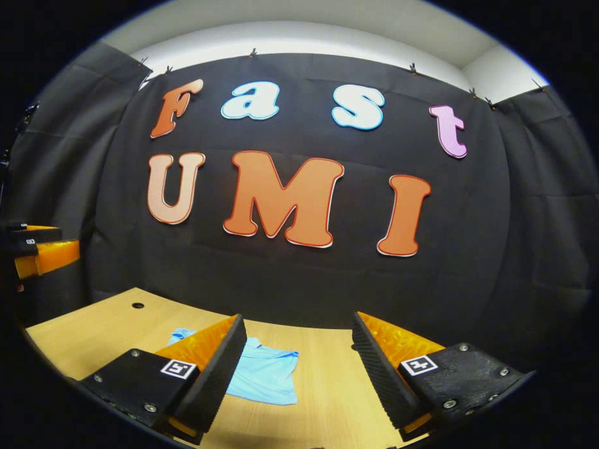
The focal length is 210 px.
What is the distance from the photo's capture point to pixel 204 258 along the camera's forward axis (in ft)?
2.14

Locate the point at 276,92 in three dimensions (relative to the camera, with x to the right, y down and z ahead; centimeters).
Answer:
(-8.1, -55.1, 61.9)

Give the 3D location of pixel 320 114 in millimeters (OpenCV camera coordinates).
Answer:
(75, -428, 617)

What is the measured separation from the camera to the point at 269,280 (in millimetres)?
649

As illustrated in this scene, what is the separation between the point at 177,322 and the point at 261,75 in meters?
1.09

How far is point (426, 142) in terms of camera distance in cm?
60.9

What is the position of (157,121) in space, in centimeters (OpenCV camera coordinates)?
(-60.2, -50.4, 63.0)

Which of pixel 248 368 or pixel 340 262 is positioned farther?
pixel 340 262

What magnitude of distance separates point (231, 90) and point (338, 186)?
598mm

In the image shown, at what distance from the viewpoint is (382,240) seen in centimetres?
61.8

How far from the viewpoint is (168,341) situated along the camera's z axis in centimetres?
41.4

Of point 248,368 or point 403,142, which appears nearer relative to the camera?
point 248,368

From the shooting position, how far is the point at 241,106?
2.044 feet

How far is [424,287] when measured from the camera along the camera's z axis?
62.9 cm

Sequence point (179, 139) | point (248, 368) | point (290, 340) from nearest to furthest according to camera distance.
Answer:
point (248, 368) → point (290, 340) → point (179, 139)

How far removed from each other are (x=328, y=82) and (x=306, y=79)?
8.5 cm

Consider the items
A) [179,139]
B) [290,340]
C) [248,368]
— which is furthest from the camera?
[179,139]

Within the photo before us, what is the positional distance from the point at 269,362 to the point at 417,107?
3.639 feet

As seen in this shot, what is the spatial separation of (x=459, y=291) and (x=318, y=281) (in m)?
0.58

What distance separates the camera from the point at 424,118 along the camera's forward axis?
0.61m

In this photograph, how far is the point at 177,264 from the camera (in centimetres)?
66.0

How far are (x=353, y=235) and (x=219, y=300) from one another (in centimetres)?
53.3
